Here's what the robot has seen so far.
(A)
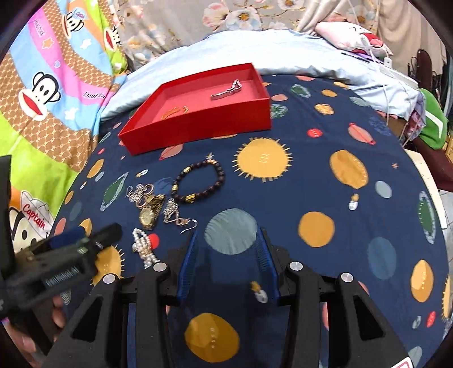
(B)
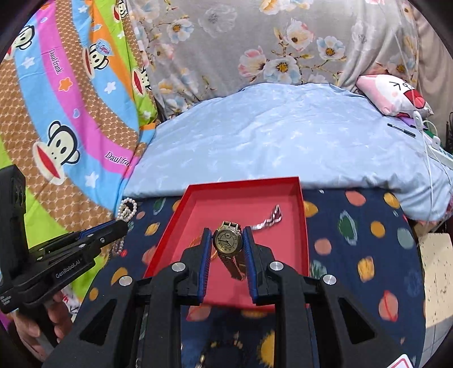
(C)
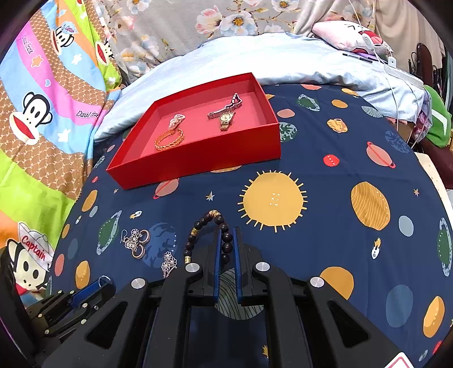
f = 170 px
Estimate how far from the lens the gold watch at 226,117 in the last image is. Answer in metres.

0.271 meters

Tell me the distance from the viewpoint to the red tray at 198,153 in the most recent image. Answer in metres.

0.194 meters

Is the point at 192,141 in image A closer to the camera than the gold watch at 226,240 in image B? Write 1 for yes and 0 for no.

0

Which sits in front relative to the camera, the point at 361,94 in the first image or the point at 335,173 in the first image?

The point at 335,173 in the first image

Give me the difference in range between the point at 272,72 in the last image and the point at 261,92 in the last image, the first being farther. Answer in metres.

0.089 meters

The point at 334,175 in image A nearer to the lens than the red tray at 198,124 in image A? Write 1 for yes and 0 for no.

1

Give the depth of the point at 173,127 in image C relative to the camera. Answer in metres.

0.312 meters

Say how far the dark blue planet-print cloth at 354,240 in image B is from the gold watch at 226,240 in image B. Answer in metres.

0.248 meters

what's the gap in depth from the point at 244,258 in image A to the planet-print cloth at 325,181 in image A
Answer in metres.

0.025 meters

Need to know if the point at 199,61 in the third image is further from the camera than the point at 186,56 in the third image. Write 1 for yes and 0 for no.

0

